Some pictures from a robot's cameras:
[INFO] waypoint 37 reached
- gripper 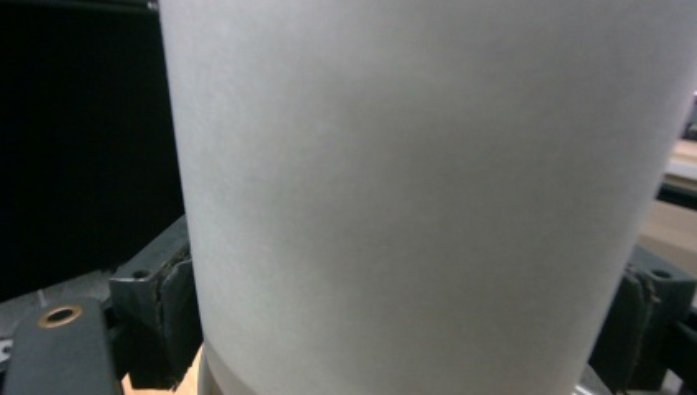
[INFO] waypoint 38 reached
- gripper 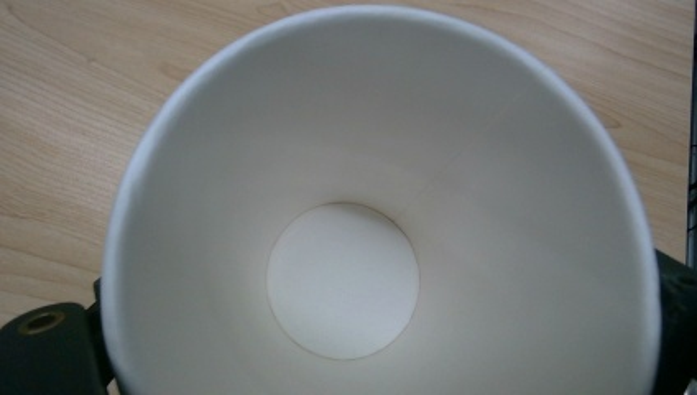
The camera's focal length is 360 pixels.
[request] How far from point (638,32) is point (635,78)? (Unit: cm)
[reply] 3.7
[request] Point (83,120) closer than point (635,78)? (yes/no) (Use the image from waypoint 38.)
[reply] Yes
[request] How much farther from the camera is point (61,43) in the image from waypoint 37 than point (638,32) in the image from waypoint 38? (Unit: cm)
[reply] 52.3
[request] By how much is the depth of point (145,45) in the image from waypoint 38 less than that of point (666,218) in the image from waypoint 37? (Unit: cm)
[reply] 99.0
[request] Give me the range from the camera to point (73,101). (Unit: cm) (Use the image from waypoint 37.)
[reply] 81.3
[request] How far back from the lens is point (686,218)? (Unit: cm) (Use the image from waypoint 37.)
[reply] 114.5
